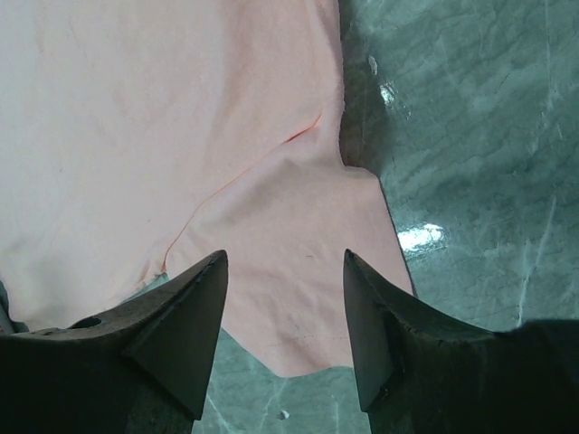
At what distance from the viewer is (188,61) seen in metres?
0.227

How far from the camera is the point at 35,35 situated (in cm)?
30.5

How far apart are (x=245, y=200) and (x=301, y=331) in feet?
0.310

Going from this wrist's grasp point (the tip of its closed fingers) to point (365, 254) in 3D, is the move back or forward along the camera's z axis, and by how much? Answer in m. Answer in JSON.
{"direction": "forward", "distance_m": 0.054}

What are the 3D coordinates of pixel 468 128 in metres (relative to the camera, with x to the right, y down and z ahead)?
(0.077, -0.039, 0.159)

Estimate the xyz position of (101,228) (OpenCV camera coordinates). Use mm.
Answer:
(-190, 13, 343)

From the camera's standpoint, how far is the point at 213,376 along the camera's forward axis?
1.059 ft

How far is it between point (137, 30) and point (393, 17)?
0.178 meters

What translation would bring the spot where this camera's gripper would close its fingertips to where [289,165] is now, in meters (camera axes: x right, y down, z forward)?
(0.002, -0.045, 0.036)

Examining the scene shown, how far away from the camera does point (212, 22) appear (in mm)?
209

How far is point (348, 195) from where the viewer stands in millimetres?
197

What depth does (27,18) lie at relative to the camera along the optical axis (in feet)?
0.994

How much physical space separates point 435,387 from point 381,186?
0.463ft

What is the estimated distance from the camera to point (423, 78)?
16.2cm

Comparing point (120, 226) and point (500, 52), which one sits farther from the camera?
point (120, 226)

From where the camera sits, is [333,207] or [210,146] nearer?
[333,207]

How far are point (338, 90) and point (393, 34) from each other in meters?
0.036

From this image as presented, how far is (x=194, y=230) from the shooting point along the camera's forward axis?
268 mm

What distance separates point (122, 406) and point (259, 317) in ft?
0.621

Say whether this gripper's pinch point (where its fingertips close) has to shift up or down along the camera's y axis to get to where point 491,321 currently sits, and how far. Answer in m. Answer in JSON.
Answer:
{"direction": "down", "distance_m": 0.035}

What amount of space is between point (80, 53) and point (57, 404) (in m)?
0.312

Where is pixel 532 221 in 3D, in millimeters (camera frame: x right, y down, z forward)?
(105, 3, 156)

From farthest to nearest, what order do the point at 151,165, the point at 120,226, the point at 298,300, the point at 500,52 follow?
1. the point at 120,226
2. the point at 151,165
3. the point at 298,300
4. the point at 500,52

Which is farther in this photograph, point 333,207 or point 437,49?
point 333,207

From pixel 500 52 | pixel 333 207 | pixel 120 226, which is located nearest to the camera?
pixel 500 52

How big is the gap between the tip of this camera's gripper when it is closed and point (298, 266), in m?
0.082

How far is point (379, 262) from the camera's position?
0.656ft
